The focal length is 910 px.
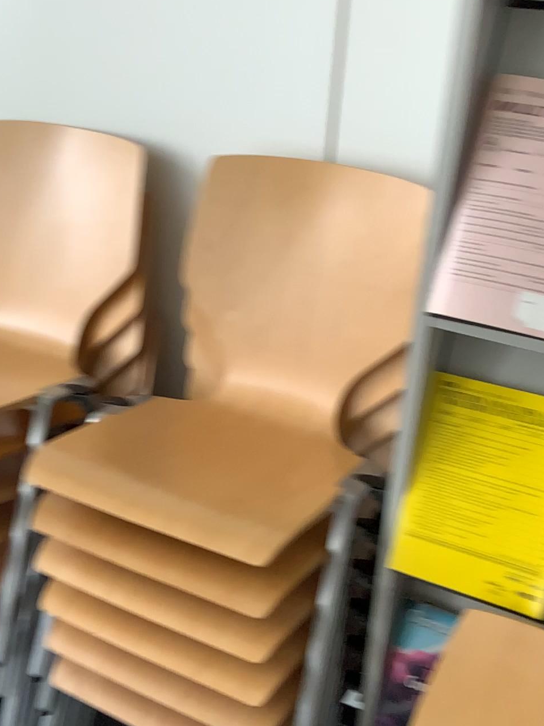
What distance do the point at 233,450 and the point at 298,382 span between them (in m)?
0.21

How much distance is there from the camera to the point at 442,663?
114cm

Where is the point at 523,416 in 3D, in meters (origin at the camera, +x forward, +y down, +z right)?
(1.16, 0.07, 0.32)

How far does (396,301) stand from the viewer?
56.5 inches

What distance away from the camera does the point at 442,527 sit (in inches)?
47.2

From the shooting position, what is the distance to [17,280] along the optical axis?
1.79 meters

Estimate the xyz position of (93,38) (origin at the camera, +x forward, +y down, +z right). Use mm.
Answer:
(1671, -599, -329)

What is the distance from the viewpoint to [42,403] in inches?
61.4

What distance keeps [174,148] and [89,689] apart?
3.13 ft

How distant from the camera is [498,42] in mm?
1065

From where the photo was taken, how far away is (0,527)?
152 cm

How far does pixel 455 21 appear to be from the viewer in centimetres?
98

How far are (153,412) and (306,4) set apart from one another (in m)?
0.71

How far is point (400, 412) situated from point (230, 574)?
404mm

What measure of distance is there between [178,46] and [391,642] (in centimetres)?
106

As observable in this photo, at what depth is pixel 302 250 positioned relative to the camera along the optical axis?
59.8 inches

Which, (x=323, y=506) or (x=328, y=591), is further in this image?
(x=328, y=591)

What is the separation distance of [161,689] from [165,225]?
2.75ft

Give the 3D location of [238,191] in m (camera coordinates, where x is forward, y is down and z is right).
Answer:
(1.54, -0.29, -0.06)
